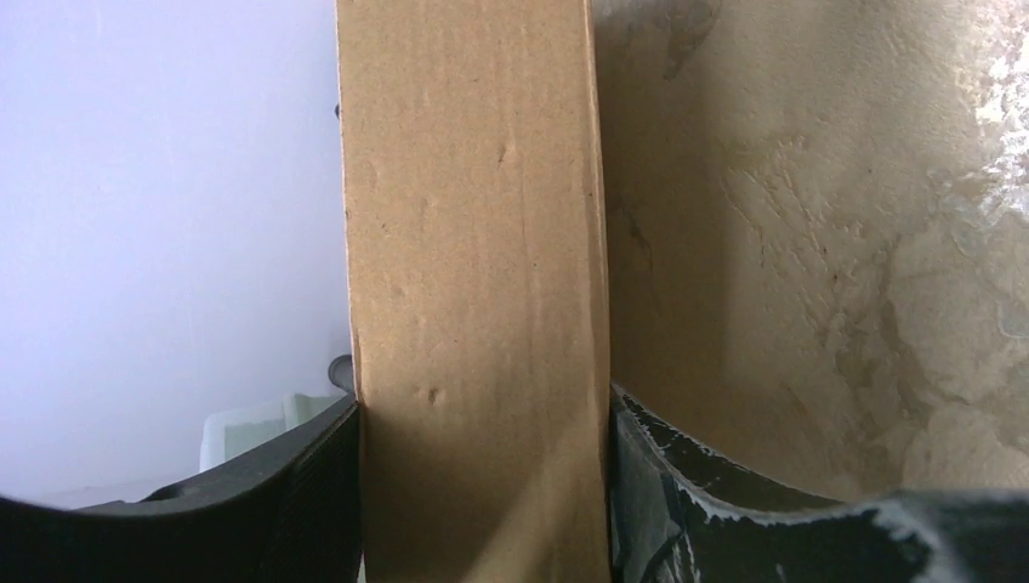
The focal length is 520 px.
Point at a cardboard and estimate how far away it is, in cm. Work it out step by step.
Position in the image: (470, 106)
Opposite edges: (351, 296), (605, 284)
Span in pixels = √((605 - 351)² + (296 - 284)²) = 254 px
True span ≈ 5.4 cm
Distance from the camera = focal length · true span / span in pixels = 520 · 5.4 / 254 = 11.1 cm
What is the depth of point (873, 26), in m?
0.145
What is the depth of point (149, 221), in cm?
61.6
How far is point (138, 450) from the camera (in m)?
0.784
